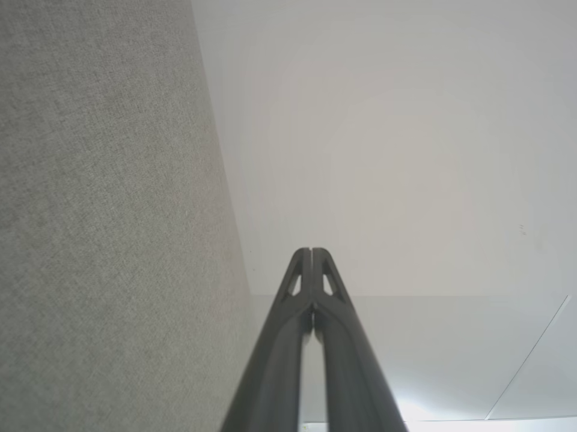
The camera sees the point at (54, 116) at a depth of 15.3 centimeters.
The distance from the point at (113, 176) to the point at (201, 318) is 18.5 centimeters.
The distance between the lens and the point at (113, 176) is 19.2 centimeters.
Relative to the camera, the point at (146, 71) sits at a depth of 22.7 centimeters.
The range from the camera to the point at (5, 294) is 13.2 centimeters.
